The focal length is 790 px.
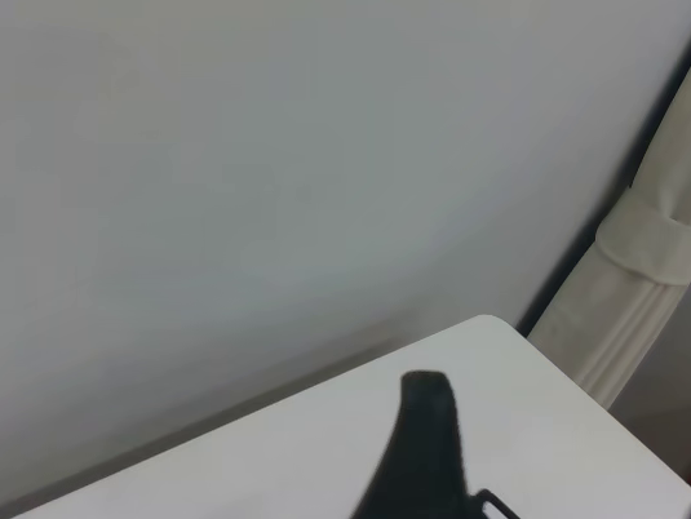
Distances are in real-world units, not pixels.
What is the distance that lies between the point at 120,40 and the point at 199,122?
3.34 inches

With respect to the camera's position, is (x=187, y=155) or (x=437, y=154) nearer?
(x=187, y=155)

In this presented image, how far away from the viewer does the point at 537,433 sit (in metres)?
0.771

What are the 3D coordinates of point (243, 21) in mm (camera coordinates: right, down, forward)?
(-59, -139, 461)

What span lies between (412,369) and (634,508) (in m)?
0.237

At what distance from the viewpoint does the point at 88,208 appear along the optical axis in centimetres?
48.1

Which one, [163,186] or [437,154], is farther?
[437,154]

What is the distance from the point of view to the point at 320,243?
686mm

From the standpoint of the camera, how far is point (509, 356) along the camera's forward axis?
853 millimetres

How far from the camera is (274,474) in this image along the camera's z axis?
0.634 meters

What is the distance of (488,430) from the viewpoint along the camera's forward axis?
75.1cm

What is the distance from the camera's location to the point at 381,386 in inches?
29.64

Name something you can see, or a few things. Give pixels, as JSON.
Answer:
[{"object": "beige strapped post", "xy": [676, 247]}]

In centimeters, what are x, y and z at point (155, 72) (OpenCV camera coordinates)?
(-10.6, -10.5, 44.5)

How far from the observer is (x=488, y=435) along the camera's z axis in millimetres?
746

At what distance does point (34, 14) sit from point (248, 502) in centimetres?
38.4

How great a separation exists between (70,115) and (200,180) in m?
0.115
